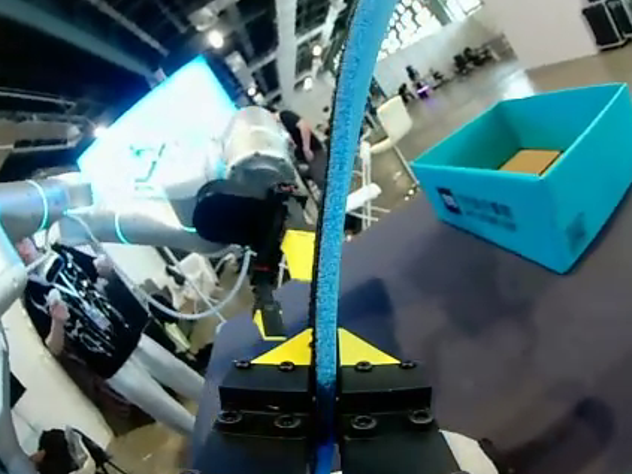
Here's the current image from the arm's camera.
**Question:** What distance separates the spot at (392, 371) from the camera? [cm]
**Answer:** The spot at (392, 371) sits about 8.3 cm away.

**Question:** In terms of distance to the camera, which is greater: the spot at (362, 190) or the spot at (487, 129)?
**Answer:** The spot at (362, 190) is further.

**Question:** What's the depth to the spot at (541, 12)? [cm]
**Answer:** 318.3 cm.

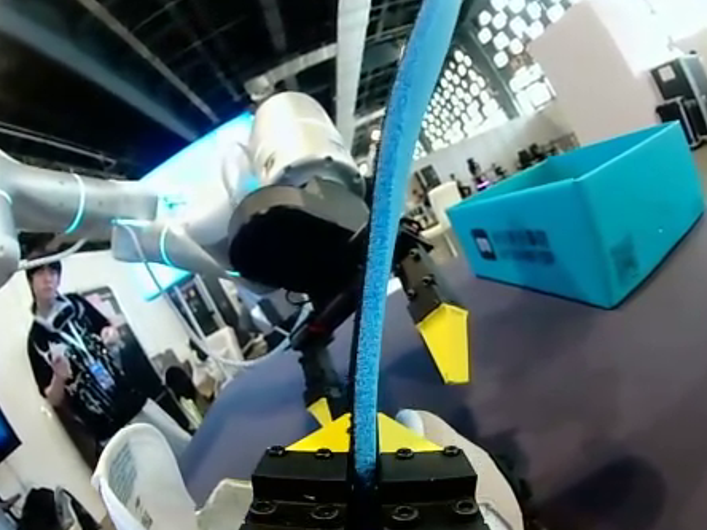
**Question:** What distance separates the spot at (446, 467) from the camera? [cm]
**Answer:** The spot at (446, 467) sits about 7.1 cm away.

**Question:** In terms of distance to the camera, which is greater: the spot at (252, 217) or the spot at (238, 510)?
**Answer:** The spot at (252, 217) is further.

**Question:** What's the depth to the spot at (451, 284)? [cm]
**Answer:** 66.0 cm.

